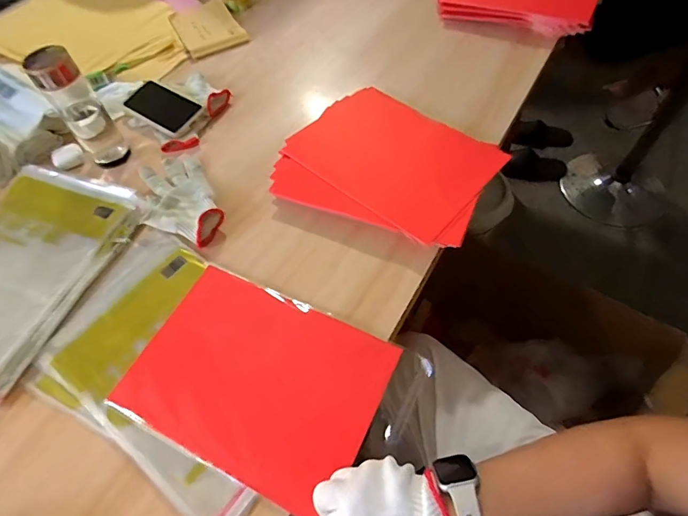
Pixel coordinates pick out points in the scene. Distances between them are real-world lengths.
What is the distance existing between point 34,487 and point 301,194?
0.47m

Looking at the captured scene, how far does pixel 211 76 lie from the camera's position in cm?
89.7

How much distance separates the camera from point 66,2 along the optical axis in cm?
102.2

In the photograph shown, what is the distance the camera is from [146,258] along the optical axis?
61.1 centimetres

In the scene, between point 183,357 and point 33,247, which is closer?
point 183,357

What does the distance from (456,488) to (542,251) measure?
133.3 centimetres

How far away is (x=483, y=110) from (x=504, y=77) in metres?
0.08

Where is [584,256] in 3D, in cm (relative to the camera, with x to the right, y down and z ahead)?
(89.4, -0.5, 157.3)

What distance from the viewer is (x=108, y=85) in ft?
2.73

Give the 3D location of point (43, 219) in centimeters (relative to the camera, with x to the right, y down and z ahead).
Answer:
(-46.5, -5.9, 65.4)

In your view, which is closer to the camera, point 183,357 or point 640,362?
point 183,357

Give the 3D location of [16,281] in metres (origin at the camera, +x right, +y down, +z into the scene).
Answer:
(-0.464, 0.034, 0.601)

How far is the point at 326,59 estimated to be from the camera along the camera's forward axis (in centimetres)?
90.5

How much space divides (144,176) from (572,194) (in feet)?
5.06

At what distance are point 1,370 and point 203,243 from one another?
0.29m

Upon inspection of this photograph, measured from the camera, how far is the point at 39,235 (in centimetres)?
63.9

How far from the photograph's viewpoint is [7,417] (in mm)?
506

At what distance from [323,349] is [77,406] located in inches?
11.80

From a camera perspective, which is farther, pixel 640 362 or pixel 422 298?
pixel 422 298

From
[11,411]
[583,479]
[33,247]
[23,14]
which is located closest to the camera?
[583,479]

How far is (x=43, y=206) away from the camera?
26.11 inches

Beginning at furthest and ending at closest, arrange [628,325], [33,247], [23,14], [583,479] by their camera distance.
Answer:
[23,14] > [628,325] > [33,247] > [583,479]

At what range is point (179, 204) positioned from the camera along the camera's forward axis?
65.8 cm
